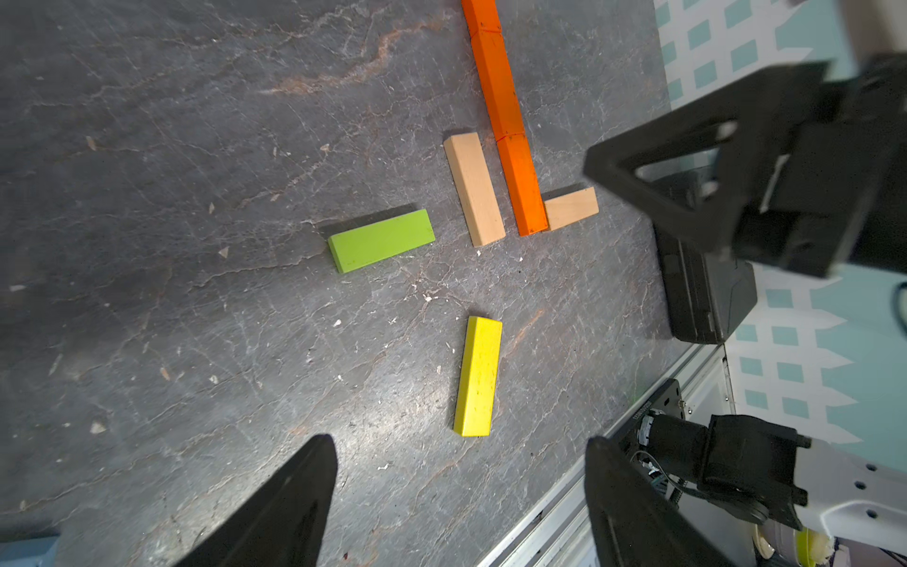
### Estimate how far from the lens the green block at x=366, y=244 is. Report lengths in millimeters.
Approx. 217 millimeters

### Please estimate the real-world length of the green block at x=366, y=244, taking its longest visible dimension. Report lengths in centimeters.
Approx. 7.5 centimeters

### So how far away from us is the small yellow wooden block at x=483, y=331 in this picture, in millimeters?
Approx. 266 millimeters

